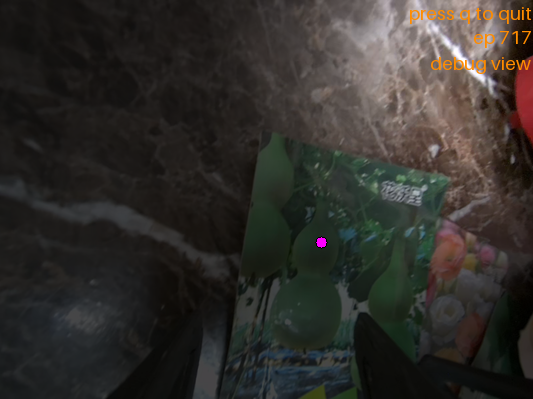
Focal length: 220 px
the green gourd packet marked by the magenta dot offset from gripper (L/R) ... right: 2.4 centimeters
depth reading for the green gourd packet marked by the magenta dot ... 11.6 centimeters
